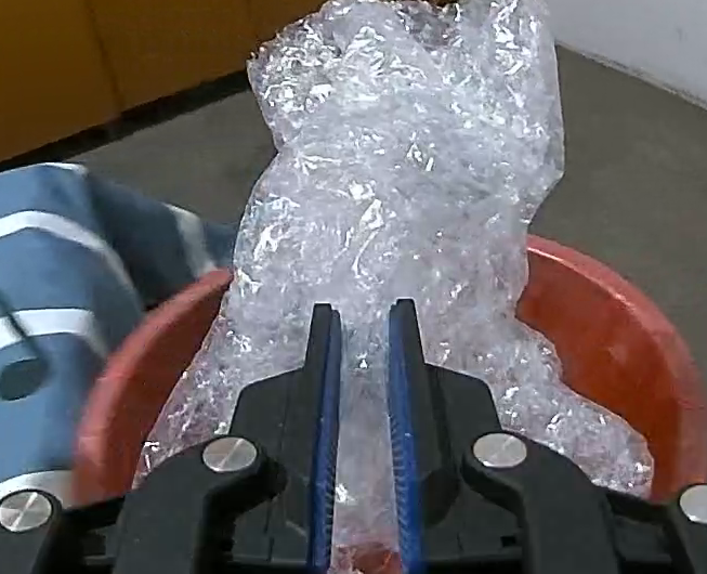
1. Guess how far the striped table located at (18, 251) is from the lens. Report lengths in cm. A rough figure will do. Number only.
42
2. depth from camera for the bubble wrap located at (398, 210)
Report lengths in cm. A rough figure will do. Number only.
12
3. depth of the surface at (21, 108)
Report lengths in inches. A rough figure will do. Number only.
60
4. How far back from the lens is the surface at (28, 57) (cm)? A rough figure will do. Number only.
146
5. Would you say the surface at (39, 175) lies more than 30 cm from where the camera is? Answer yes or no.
yes
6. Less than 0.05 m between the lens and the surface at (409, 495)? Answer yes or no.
no
